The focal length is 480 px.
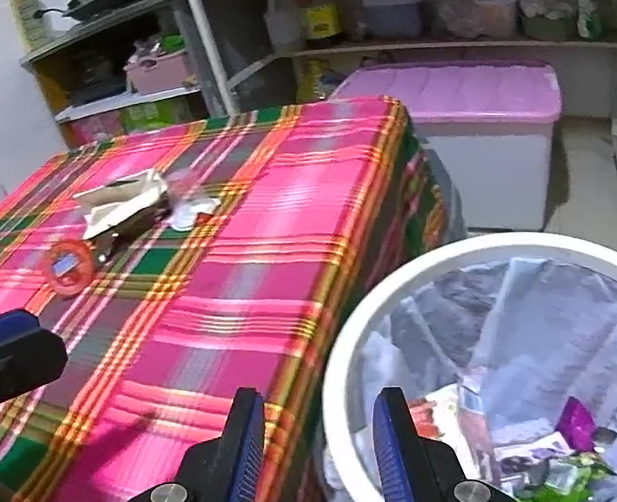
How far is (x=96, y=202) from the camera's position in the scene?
44.0 centimetres

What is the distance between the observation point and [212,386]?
0.254 meters

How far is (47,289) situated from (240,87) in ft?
3.340

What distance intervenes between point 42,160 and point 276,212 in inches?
56.95

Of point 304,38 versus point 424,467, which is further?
point 304,38

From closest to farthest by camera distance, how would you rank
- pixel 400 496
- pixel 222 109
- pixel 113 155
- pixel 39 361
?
pixel 400 496, pixel 39 361, pixel 113 155, pixel 222 109

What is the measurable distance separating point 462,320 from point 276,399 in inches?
7.10

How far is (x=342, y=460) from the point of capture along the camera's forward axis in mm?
227

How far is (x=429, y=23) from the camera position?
1.181 metres

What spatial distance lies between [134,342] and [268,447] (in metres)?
0.131

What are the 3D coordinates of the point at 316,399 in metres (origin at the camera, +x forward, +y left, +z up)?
(0.262, -0.005, -0.083)

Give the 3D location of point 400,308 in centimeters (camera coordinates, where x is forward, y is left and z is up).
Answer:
(32.1, -6.2, -3.9)

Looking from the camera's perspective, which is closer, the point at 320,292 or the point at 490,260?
the point at 320,292

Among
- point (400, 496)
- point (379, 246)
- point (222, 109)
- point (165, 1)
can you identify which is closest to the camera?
point (400, 496)

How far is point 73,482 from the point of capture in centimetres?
21.7

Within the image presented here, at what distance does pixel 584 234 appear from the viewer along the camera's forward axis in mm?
1005

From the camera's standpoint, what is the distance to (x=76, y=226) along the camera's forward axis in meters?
0.483

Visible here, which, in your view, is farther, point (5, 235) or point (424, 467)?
point (5, 235)

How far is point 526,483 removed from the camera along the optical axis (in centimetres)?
25.4

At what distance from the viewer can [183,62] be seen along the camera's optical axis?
115.5 centimetres

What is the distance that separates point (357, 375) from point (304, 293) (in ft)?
0.198

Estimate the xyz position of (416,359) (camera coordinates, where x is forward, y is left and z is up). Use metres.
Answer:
(0.344, -0.080, -0.080)

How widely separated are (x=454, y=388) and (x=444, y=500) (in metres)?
0.244
